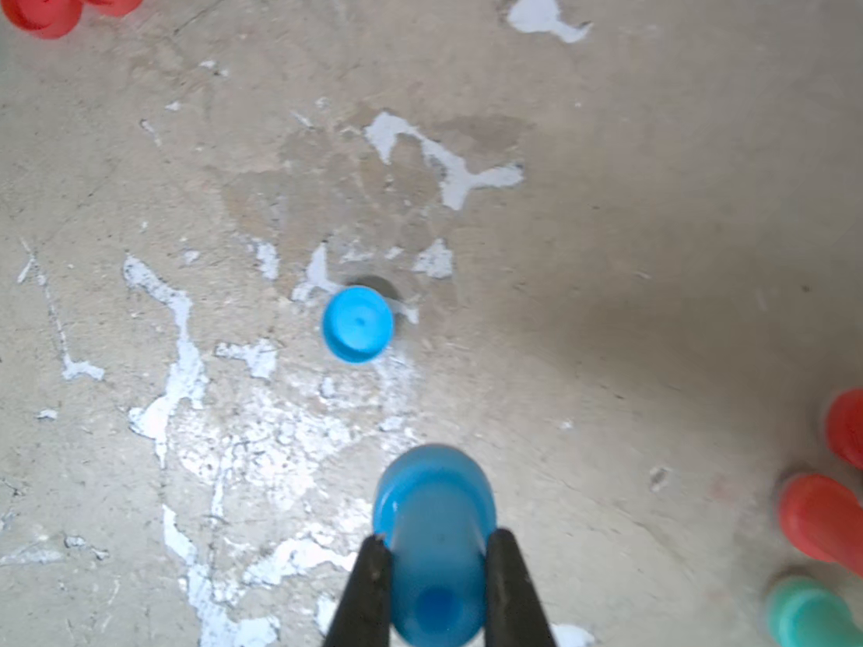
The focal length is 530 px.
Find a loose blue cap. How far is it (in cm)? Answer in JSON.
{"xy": [359, 322], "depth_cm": 19.5}
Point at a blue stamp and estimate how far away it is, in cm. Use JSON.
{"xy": [432, 501], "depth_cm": 9.9}
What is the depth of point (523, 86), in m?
0.200
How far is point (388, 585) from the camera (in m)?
0.084
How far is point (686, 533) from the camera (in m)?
0.194
